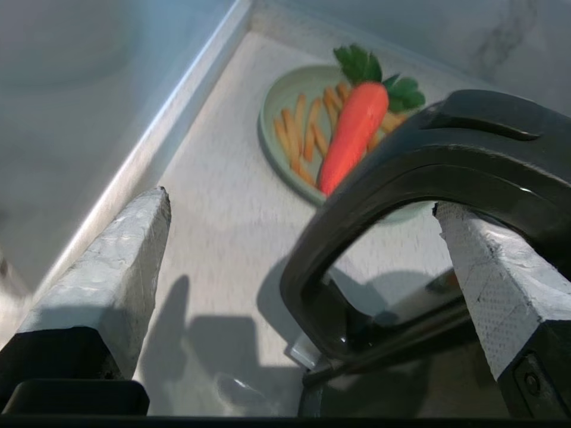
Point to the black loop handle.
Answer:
(365, 179)

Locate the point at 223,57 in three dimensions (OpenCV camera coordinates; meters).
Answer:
(-0.066, -0.165, 0.406)

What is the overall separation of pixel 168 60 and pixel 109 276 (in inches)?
9.43

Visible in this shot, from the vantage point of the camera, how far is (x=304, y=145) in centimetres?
38.4

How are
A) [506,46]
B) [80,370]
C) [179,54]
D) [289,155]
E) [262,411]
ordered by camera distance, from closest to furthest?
1. [80,370]
2. [262,411]
3. [179,54]
4. [289,155]
5. [506,46]

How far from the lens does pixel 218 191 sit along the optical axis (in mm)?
337

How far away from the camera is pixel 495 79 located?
46.2 centimetres

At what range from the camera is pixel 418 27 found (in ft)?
1.477

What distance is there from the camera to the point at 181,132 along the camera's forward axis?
34.3 centimetres

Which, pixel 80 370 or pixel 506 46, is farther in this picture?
pixel 506 46

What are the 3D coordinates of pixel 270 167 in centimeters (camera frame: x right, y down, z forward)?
(-1.4, -4.3, 36.7)

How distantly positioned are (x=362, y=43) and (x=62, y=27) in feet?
1.260

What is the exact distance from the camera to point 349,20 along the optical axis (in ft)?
1.518

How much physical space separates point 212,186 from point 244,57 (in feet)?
0.639

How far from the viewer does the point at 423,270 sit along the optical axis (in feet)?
1.141

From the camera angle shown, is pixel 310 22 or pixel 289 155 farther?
pixel 310 22

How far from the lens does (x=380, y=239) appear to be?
356 millimetres
